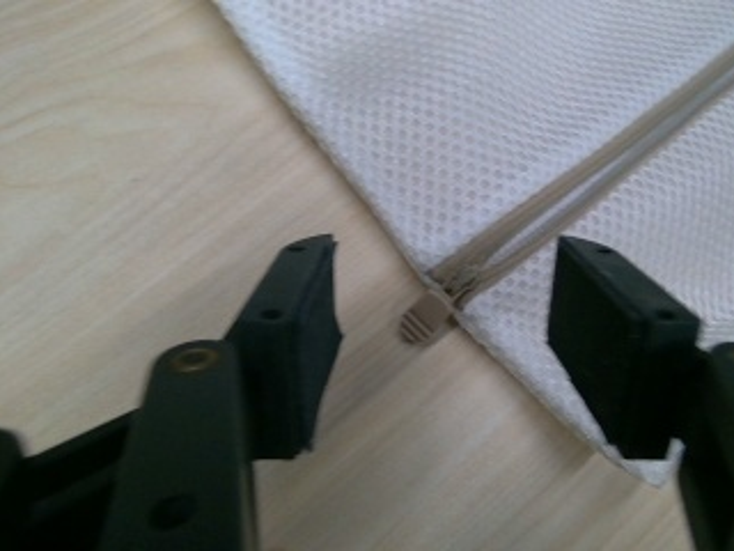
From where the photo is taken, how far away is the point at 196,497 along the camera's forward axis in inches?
2.08

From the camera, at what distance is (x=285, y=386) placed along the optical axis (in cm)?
7.8

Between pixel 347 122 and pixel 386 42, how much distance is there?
33 millimetres

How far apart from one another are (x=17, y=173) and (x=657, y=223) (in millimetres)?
198

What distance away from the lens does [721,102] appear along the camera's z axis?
17.5 cm

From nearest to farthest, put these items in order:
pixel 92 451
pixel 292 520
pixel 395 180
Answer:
pixel 92 451 < pixel 292 520 < pixel 395 180

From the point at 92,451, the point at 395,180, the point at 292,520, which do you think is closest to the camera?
the point at 92,451

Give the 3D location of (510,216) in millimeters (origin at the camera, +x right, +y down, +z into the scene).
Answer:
(47, -19, 159)

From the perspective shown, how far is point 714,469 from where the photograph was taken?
64mm

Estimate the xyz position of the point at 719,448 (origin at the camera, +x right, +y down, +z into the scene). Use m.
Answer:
(0.047, 0.023, 0.063)

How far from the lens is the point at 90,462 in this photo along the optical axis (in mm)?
72

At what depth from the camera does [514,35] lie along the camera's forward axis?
173mm

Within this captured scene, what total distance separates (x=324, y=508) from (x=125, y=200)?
0.102 metres

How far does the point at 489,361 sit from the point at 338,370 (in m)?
0.046

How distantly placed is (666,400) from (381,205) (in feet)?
0.326

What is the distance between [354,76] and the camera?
16.3 cm

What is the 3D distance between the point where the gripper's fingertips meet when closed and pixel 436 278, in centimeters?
4.2

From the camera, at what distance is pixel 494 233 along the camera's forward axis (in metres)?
0.157

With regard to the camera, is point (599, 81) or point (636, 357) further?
point (599, 81)

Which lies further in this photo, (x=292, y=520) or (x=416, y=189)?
(x=416, y=189)

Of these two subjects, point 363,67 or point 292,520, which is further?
point 363,67

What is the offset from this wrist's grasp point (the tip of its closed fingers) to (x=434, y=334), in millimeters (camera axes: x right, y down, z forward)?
(1, 16, 39)

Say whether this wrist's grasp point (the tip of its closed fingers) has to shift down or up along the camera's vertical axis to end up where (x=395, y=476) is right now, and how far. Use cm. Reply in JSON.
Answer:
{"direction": "down", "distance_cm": 5.5}

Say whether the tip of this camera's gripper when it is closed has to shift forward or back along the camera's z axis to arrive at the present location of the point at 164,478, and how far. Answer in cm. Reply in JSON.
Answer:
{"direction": "back", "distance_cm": 5.5}

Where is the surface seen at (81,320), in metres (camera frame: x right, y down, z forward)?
(-0.076, 0.012, 0.139)

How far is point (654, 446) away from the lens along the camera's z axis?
7.8 cm

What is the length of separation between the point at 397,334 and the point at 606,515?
3.30 inches
